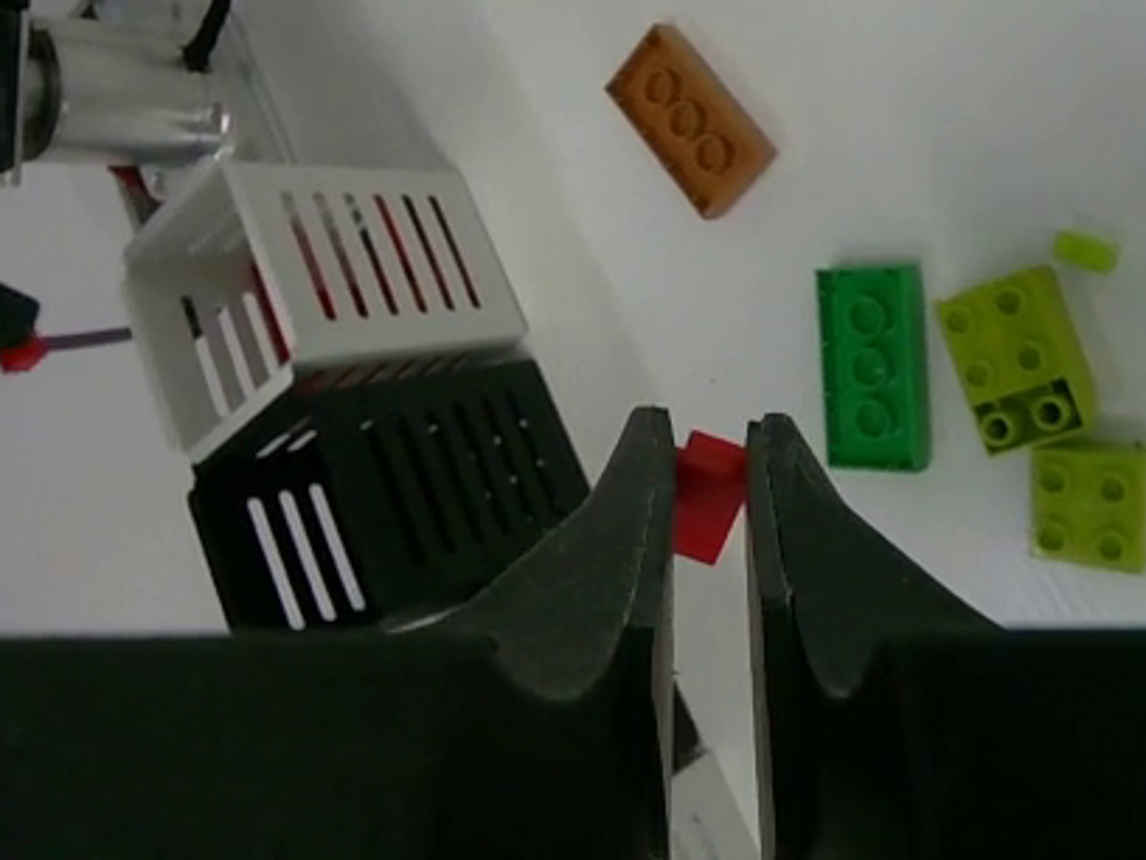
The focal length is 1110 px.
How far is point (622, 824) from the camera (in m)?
0.068
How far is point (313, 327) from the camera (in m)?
0.357
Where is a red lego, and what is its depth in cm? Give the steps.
Pixel: (712, 467)
Edges: (706, 563), (714, 437)
Apparent span = √((714 - 706)² + (563 - 437)²) = 126 px
Physical span ≈ 1.7 cm
Depth = focal length × physical span / apparent span = 1110 × 1.7 / 126 = 15.0 cm
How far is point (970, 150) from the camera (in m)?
0.333
